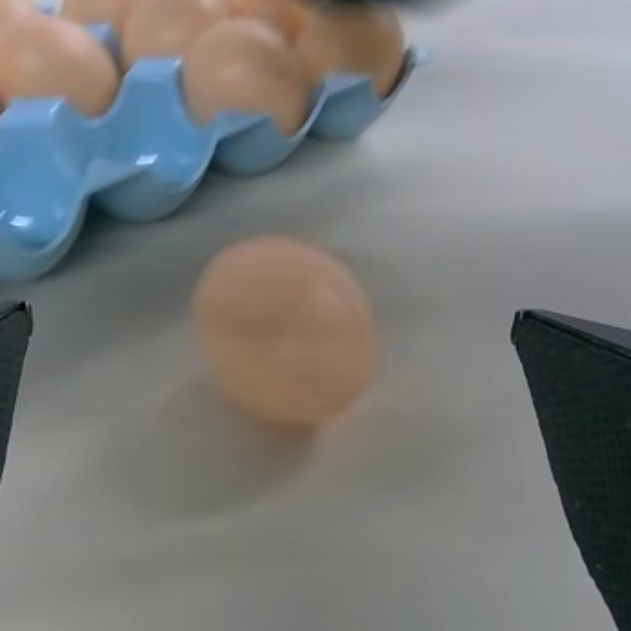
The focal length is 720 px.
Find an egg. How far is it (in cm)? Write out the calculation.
Position in the image: (282, 317)
Opposite edges: (255, 239), (317, 425)
Span in the image = sqrt((317 - 255)^2 + (425 - 239)^2) = 196 px
Actual span: about 4.6 cm
Depth = focal length * actual span / span in the image = 720 * 4.6 / 196 = 16.9 cm
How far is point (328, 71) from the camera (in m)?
0.250
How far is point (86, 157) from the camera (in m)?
0.230
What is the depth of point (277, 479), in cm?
16.4
